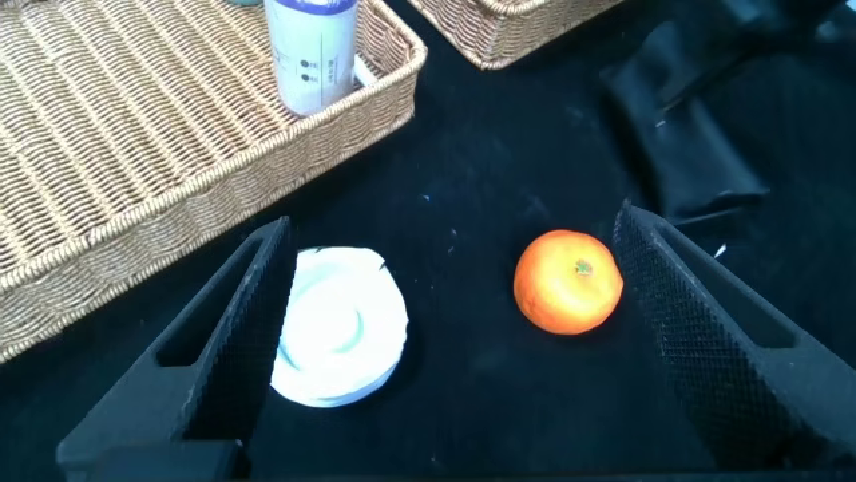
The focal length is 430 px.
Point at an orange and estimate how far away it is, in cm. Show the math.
Pixel: (569, 283)
Endpoints: (529, 320), (603, 246)
Size in the image = √((603 − 529)² + (320 − 246)²) = 105 px
Physical size ≈ 7.4 cm
Depth = focal length × physical size / size in the image = 430 × 7.4 / 105 = 30.3 cm
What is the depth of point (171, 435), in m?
0.06
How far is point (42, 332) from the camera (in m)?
0.27
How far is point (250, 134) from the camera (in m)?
0.35
